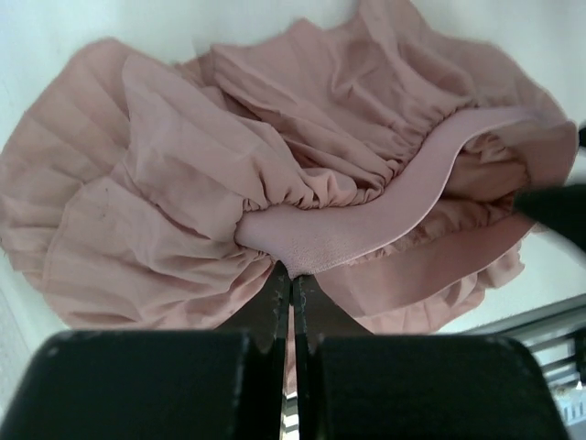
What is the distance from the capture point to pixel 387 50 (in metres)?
0.27

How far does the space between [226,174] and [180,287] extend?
0.292ft

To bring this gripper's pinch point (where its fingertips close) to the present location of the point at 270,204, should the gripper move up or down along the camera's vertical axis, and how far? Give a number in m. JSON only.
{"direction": "up", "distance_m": 0.026}

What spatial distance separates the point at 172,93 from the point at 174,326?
15.7 centimetres

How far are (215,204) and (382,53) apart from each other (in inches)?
7.11

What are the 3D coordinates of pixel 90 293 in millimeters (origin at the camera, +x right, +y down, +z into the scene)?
(-144, 52, 250)

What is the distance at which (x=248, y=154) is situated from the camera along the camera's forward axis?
19.0 cm

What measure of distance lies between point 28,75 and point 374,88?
0.27 metres

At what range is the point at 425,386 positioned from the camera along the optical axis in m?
0.03

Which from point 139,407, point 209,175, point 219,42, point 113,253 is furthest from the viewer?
point 219,42

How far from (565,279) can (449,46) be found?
1.006 feet

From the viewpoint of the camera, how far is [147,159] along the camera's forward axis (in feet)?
0.67

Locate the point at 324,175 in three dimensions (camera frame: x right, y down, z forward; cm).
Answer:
(1.6, -2.4, 19.1)

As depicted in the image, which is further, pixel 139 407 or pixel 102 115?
pixel 102 115

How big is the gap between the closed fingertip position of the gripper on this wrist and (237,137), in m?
0.09

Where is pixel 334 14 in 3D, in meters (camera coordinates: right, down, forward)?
(0.036, -0.183, 0.313)

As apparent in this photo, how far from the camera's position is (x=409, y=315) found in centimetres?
32.8

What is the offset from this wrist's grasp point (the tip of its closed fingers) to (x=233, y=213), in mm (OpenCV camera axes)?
(-30, -22, 37)

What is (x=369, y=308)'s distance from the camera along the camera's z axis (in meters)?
0.26

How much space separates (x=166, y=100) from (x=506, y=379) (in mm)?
224

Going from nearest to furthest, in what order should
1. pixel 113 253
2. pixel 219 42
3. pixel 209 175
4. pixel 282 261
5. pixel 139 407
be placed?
pixel 139 407
pixel 282 261
pixel 209 175
pixel 113 253
pixel 219 42

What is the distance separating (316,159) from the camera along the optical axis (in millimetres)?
240

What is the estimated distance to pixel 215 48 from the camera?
0.893 ft

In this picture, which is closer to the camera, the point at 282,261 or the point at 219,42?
the point at 282,261

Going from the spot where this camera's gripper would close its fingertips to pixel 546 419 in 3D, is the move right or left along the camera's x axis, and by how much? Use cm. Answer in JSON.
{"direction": "right", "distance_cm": 2.3}

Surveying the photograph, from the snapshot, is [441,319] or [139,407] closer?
[139,407]

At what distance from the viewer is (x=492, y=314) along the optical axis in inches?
15.54
